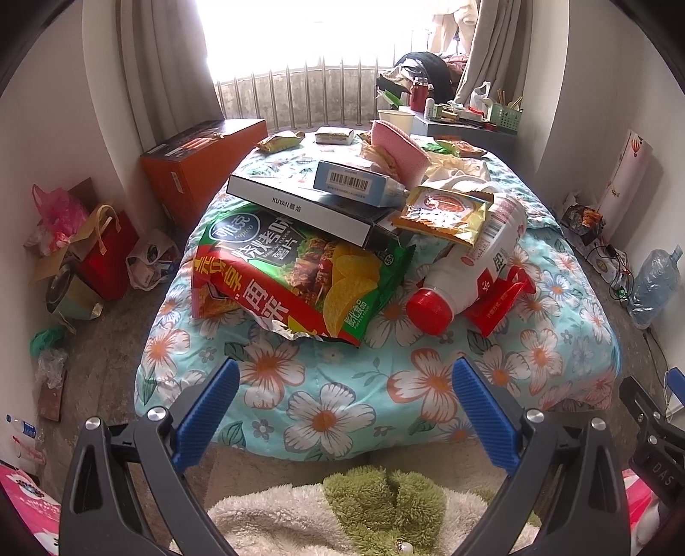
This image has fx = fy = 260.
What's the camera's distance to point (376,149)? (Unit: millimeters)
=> Roughly 301 mm.
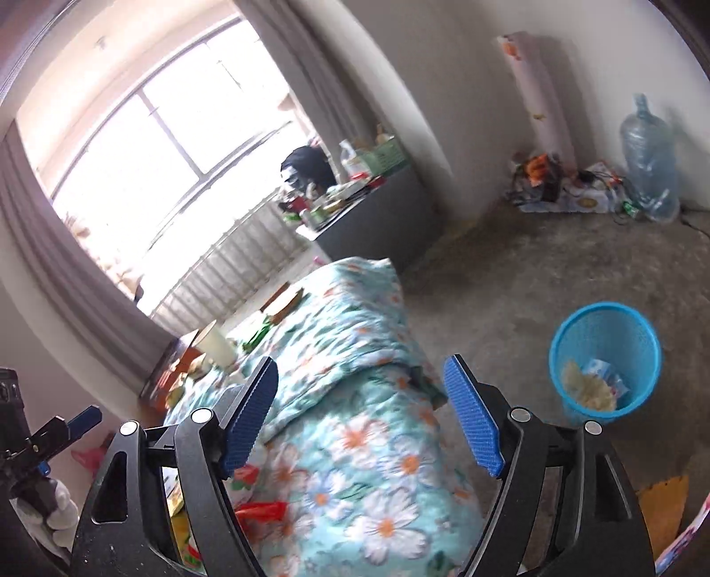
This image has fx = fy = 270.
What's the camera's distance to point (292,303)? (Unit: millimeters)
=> Roughly 491 mm.
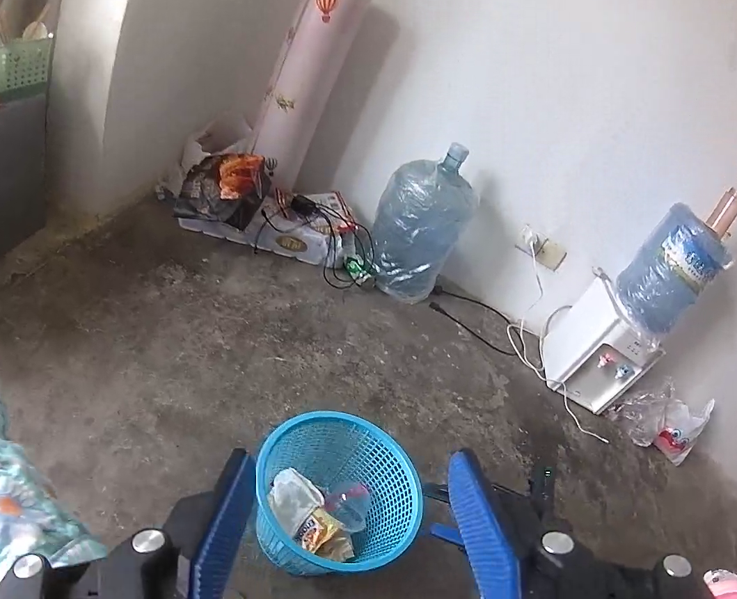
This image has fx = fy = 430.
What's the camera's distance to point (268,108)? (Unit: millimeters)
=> Roughly 1150 mm.
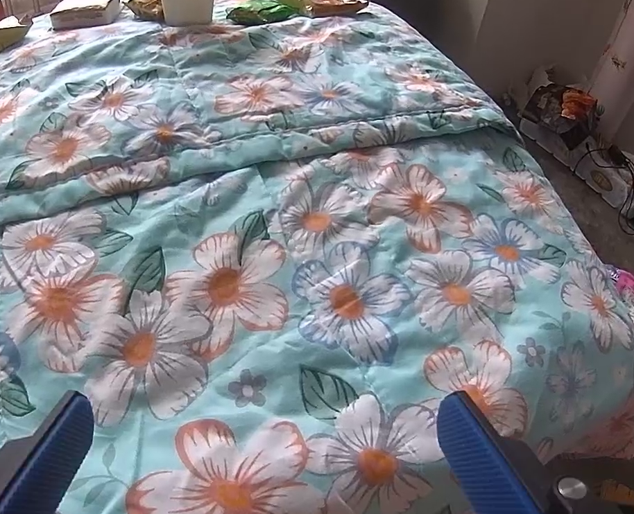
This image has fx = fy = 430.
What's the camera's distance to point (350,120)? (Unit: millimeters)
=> Roughly 314 mm.
